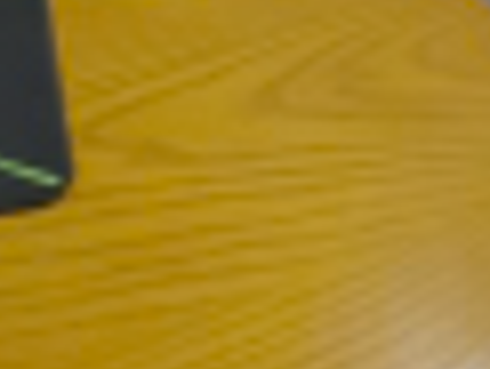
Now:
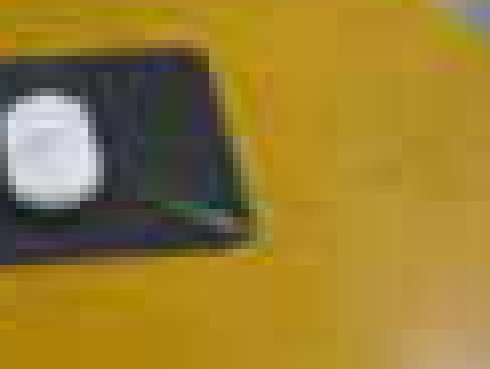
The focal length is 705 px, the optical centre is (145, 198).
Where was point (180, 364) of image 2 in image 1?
out of view
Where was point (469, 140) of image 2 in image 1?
[406, 55]
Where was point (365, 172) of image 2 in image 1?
[251, 98]
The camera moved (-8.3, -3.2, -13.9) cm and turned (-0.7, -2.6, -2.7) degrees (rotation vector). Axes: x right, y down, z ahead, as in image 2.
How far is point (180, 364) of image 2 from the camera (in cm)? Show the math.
In image 1: out of view, so can't triangulate
Depth by eye ≈ 37.2 cm
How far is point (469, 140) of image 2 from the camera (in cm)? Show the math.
In image 1: (406, 55)
Lens distortion: too large to triangulate
Depth by eye ≈ 49.5 cm
